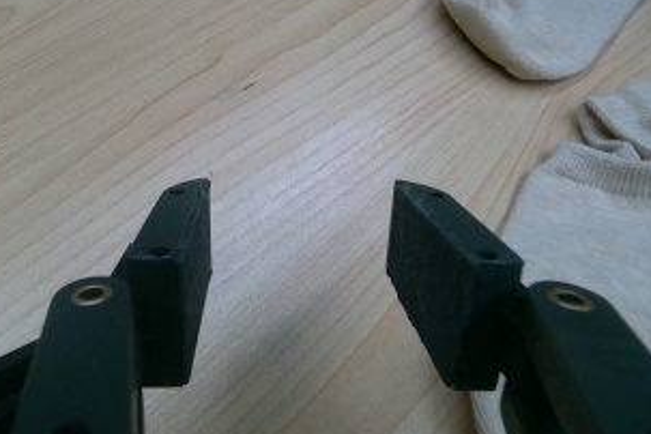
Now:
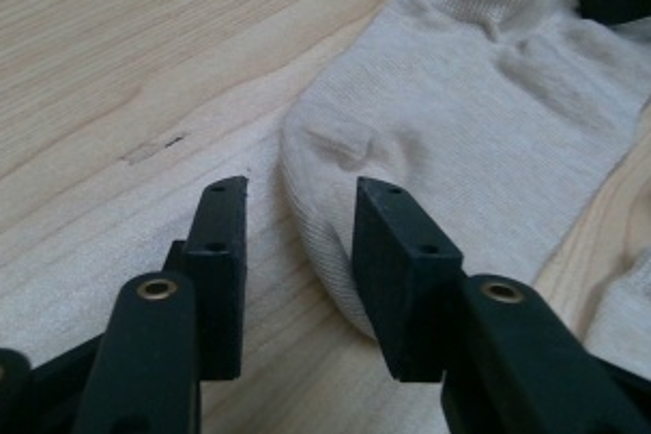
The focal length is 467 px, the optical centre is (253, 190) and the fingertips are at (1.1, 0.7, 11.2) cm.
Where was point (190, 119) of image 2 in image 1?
[258, 72]
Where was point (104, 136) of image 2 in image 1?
[200, 86]
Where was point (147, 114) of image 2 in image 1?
[227, 72]
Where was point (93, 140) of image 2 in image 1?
[193, 89]
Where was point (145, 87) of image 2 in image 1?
[224, 55]
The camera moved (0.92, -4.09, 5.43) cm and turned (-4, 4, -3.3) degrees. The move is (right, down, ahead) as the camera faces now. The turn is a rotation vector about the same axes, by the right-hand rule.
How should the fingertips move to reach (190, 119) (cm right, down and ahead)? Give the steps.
Match in image 1: (258, 72)
Lens distortion: small
With the camera's turn undone = (258, 72) rotated by (4, -4, 3.3) degrees = (233, 36)
Shift in y = 36 - 119 = -83 px
Pixels from centre = 36 - 190 = -154 px
Depth = (focal length · move down - pixels from centre · move ahead) / shift = (467 · (-4.09) - (-154) · 5.43) / (-83) = (-1910.03 - (-836.22)) / (-83) = -1073.81 / (-83) = 12.9 cm
Right of the camera = (x - centre x) · depth / focal length = (190 - 253) · 12.9 / 467 = -1.7 cm
Down from the camera = (y - centre y) · depth / focal length = (119 - 190) · 12.9 / 467 = -2.0 cm
From the fingertips = (right, down, depth) - fingertips = (-1.7, -2.0, 12.9) - (1.1, 0.7, 11.2) = (-2.8, -2.7, 1.7) cm
Would the fingertips close on that exact spot? no
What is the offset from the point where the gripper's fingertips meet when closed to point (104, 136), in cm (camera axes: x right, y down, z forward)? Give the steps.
Match in image 1: (200, 86)
Lens distortion: small
With the camera's turn undone = (200, 86) rotated by (4, -4, 3.3) degrees = (173, 46)
Shift in y = 46 - 136 = -90 px
Pixels from centre = 46 - 190 = -144 px
Depth = (focal length · move down - pixels from centre · move ahead) / shift = (467 · (-4.09) - (-144) · 5.43) / (-90) = (-1910.03 - (-781.92)) / (-90) = -1128.11 / (-90) = 12.5 cm
Right of the camera = (x - centre x) · depth / focal length = (104 - 253) · 12.5 / 467 = -4.0 cm
Down from the camera = (y - centre y) · depth / focal length = (136 - 190) · 12.5 / 467 = -1.4 cm
From the fingertips = (right, down, depth) - fingertips = (-4.0, -1.4, 12.5) - (1.1, 0.7, 11.2) = (-5.1, -2.1, 1.3) cm
Would the fingertips close on that exact spot? no
